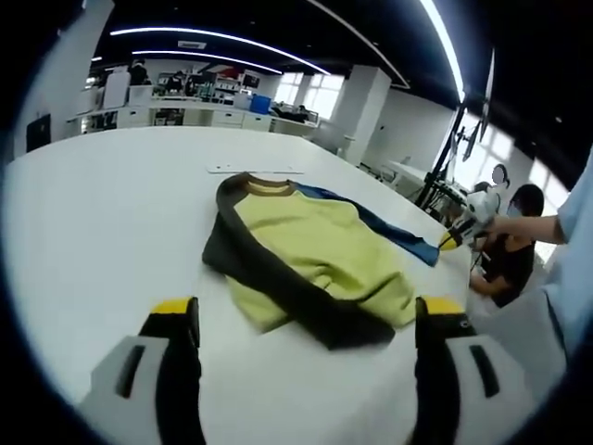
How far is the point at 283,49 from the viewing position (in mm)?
3740

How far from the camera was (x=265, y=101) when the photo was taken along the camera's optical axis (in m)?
2.256

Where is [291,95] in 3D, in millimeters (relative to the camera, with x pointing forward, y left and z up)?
(5925, 475, 4250)

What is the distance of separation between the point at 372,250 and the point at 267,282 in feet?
0.550

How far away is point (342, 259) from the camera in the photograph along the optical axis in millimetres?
251

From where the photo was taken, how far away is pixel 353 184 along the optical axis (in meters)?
0.668

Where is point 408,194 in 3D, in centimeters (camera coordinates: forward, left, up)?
(225.7, -132.9, 29.2)

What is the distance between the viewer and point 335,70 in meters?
4.567

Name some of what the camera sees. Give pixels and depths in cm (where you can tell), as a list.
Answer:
- white table (102, 213)
- garment (306, 255): 24.1 cm

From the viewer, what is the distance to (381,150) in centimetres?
472.1

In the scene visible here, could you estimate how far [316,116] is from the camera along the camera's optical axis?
13.816 ft

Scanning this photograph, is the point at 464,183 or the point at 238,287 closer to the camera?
the point at 238,287

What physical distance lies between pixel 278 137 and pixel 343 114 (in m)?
3.776

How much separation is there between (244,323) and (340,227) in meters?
0.255

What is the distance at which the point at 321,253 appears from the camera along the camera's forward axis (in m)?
0.260

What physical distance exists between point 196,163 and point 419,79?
4.909m

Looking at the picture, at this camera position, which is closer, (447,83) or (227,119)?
(227,119)

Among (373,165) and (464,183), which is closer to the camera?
(464,183)
